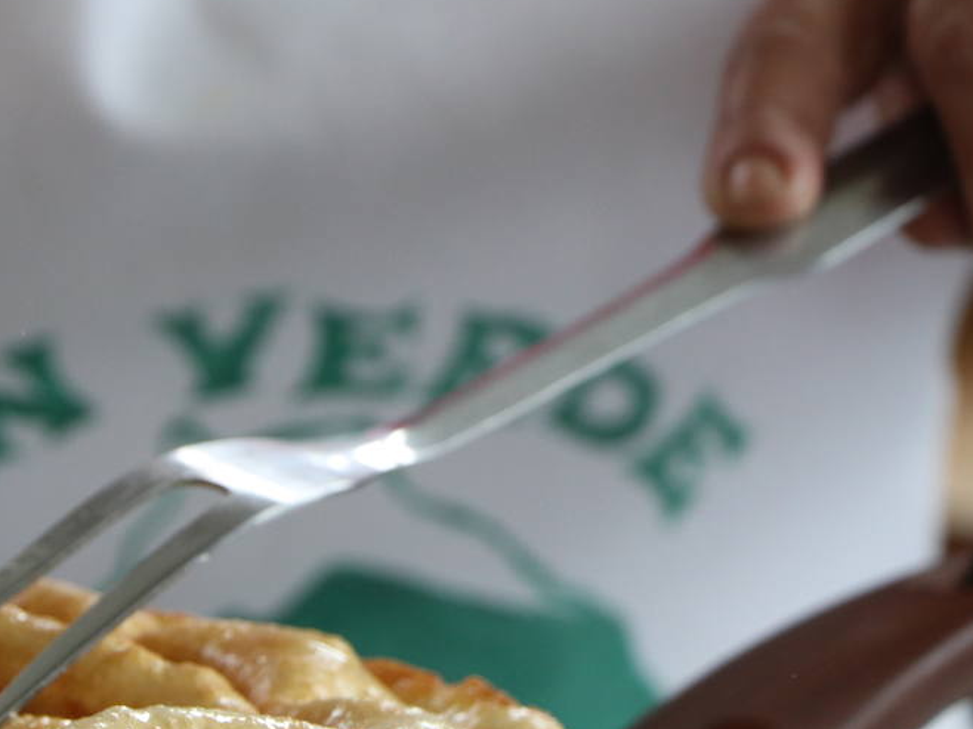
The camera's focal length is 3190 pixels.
| the metal fork at [438, 423] depth | 0.62 m |
